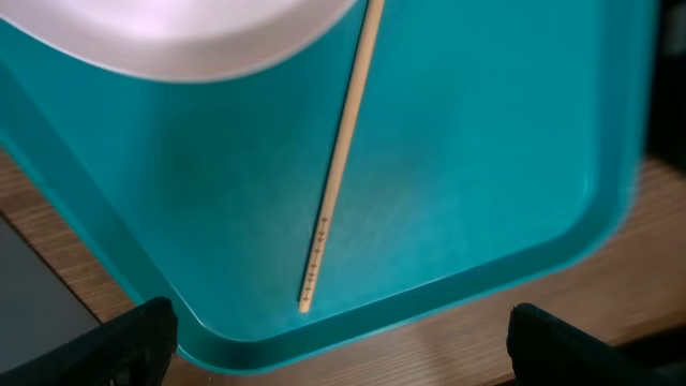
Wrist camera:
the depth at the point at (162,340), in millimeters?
Maybe 89 millimeters.
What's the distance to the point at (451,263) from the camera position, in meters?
The point at (451,263) sits about 0.237 meters away.
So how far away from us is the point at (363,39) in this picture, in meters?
0.162 meters or so.
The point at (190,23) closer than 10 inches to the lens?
yes
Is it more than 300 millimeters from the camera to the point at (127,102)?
no
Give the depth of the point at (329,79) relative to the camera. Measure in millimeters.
It's 173 millimeters away.
